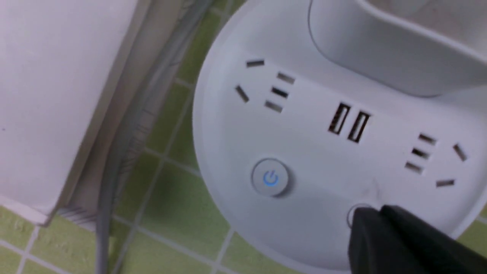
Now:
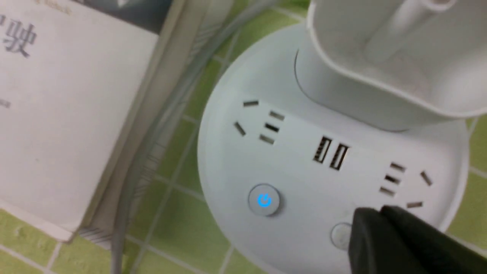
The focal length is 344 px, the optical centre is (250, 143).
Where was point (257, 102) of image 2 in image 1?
[262, 61]
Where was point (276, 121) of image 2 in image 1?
[285, 85]
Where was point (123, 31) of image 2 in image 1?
out of view
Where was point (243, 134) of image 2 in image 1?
[246, 100]
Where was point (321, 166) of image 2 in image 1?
[337, 137]
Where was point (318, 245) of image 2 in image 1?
[331, 229]
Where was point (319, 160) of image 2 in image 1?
[334, 130]
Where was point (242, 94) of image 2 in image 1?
[244, 52]
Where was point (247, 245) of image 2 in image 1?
[250, 228]
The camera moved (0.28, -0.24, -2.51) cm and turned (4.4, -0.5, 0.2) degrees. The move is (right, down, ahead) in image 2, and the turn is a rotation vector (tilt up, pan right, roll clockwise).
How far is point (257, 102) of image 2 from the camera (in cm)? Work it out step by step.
Match in image 1: (262, 61)
Lens distortion: small
Corrected for the turn = (262, 61) rotated by (-4.4, 0.5, -0.2) degrees = (265, 88)
Disparity in y = 88 - 102 = -14 px
Pixels from centre = 88 - 143 = -55 px
Depth = (focal length * move down - pixels from centre * move ahead) / disparity = (344 * (-0.24) - (-55) * (-2.51)) / (-14) = (-82.56 - 138.05) / (-14) = -220.61 / (-14) = 15.8 cm
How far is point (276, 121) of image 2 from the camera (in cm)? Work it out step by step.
Match in image 1: (285, 85)
Lens distortion: small
Corrected for the turn = (285, 85) rotated by (-4.4, 0.5, -0.2) degrees = (288, 112)
Disparity in x = 288 - 276 = 12 px
Pixels from centre = 288 - 250 = 38 px
Depth = (focal length * move right - pixels from centre * move ahead) / disparity = (344 * 0.28 - 38 * (-2.51)) / 12 = (96.32 - (-95.38)) / 12 = 191.7 / 12 = 16.0 cm
